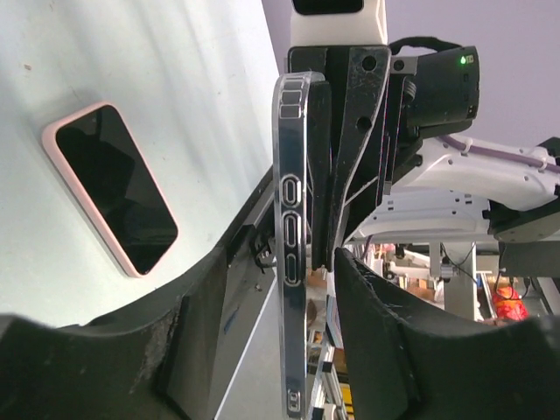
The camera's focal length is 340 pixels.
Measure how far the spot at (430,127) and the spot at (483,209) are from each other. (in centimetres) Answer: A straight line from the spot at (430,127) to the spot at (483,209) would be 23.0 cm long.
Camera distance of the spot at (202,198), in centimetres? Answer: The camera is separated from the spot at (202,198) by 43.1 cm.
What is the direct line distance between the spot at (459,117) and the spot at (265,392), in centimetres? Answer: The spot at (265,392) lies at a distance from the spot at (459,117) of about 50.2 cm.
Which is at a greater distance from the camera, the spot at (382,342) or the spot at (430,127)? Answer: In this photo, of the spot at (382,342) and the spot at (430,127), the more distant one is the spot at (430,127).
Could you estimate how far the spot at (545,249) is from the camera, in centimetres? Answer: The range from the camera to the spot at (545,249) is 91.7 cm.
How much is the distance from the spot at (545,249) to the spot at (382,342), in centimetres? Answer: As the crow flies, the spot at (545,249) to the spot at (382,342) is 109.7 cm.
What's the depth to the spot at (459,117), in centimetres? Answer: The spot at (459,117) sits 26.0 cm from the camera.
